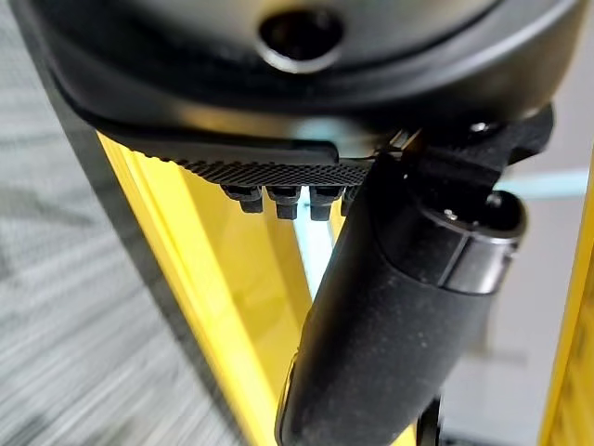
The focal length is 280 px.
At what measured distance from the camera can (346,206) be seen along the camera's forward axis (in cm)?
13.7

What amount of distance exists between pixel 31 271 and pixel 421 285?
689mm

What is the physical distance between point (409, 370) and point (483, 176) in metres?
0.05

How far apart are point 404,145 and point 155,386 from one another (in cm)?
88.0

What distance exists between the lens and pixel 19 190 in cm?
48.4

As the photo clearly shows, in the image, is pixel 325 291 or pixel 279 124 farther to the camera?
pixel 325 291

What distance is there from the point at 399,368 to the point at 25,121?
2.334 ft

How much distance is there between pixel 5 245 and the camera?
18.46 inches

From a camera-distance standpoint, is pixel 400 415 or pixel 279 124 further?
pixel 400 415

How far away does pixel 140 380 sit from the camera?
68.4 cm

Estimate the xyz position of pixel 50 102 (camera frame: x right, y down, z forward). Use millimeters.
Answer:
(-486, -248, 518)

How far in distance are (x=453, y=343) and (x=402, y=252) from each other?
0.03m

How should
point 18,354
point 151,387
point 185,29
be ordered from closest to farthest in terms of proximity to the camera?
1. point 185,29
2. point 18,354
3. point 151,387

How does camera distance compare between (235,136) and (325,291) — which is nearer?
(235,136)

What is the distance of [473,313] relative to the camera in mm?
64

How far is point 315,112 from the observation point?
0.06 metres

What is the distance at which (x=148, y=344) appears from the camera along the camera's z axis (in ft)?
2.30

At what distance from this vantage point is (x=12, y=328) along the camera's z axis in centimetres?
47.9

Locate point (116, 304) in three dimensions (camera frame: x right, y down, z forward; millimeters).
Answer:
(-436, 154, 631)

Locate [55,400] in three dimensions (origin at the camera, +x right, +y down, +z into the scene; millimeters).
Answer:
(-495, 317, 536)

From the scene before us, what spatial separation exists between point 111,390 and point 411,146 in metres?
0.82

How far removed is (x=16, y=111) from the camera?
0.47m

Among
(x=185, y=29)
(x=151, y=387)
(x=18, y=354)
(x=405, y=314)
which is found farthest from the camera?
(x=151, y=387)
